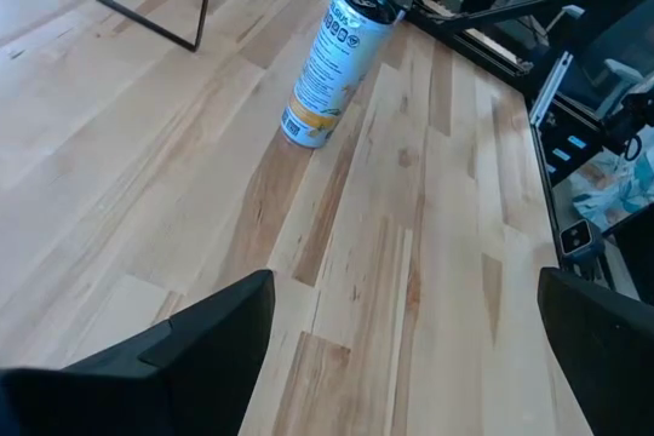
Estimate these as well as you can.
> How far to the side of the end effector does the can near (359,19) lie? Tell me briefly.
2.0 cm to the left, roughly.
> Which one, up or down in the camera frame, makes the tool point straight at the can near (359,19)? Answer in a sentence.
Move the hand up.
> How far must I push the gripper forward so the fingertips line up with the can near (359,19)? Tell me briefly.
25.5 cm along the approach axis.
